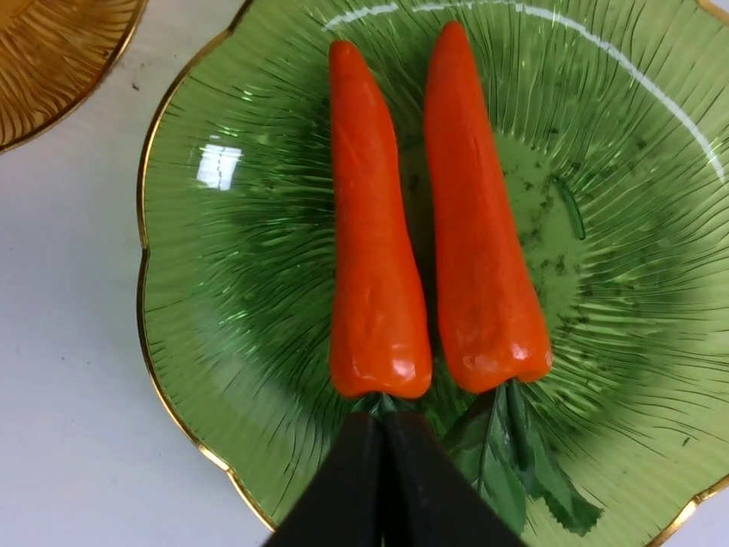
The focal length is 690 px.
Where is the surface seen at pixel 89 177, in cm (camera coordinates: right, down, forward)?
(-12.6, -4.4, 31.8)

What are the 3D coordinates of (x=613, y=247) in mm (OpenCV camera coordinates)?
(101, -11, 282)

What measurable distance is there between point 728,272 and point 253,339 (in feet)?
0.625

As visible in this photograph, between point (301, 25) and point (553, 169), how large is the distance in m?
0.118

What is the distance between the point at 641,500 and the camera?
10.03 inches

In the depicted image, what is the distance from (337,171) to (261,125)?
0.144 feet

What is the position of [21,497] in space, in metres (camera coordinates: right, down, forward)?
(-0.162, 0.106, 0.325)

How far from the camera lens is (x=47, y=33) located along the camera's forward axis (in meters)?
0.311

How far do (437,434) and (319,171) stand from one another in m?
0.124

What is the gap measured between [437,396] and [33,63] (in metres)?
0.232

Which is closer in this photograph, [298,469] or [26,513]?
[298,469]

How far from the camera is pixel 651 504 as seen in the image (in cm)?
25.2

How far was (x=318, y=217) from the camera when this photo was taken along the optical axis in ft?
0.989

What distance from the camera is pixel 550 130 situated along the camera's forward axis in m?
0.284

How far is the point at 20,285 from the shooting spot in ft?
1.064

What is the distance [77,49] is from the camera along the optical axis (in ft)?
0.995

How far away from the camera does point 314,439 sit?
0.958 feet

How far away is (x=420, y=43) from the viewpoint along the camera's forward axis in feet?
0.932

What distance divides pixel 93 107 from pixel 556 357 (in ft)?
0.769

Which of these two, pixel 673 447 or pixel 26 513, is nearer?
pixel 673 447

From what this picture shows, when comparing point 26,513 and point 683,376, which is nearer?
point 683,376
